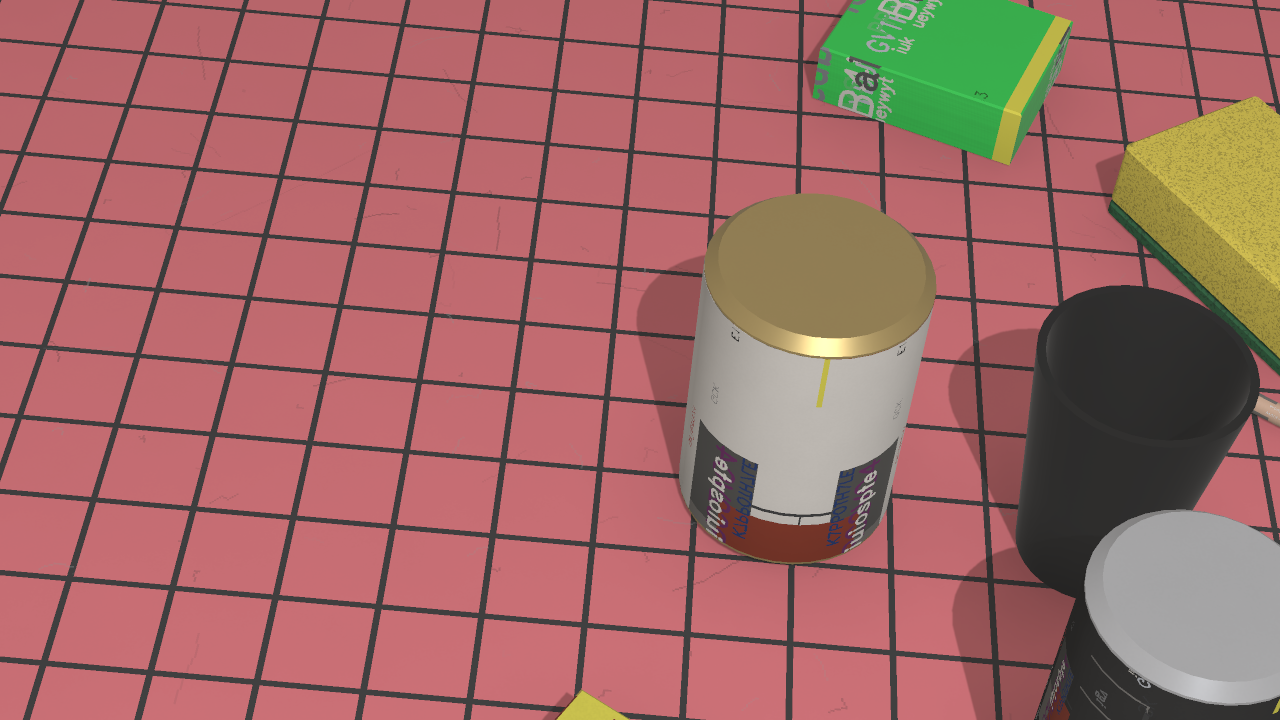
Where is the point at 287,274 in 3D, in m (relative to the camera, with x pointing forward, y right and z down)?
(0.830, -0.133, -0.032)

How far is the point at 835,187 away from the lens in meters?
0.885

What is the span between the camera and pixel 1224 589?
598mm

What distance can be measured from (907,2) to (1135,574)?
0.390m

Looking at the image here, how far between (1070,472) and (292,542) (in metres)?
0.259

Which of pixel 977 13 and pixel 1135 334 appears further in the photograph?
pixel 977 13

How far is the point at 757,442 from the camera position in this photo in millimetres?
705

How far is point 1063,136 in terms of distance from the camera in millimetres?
916

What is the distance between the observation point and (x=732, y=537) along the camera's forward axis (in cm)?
74.3

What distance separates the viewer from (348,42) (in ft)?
3.044

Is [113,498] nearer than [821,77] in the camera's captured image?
Yes

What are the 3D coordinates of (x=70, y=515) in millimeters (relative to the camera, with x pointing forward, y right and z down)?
(744, -193, 53)

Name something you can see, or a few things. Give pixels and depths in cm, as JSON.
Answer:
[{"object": "box", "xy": [945, 68], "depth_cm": 89.8}, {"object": "can", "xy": [802, 375], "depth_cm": 67.8}]

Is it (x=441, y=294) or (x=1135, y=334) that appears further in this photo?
(x=441, y=294)

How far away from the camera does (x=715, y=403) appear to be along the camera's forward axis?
0.709 m

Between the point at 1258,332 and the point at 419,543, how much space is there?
32.7 centimetres

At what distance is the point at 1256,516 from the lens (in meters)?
0.779

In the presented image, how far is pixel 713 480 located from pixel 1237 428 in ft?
0.557
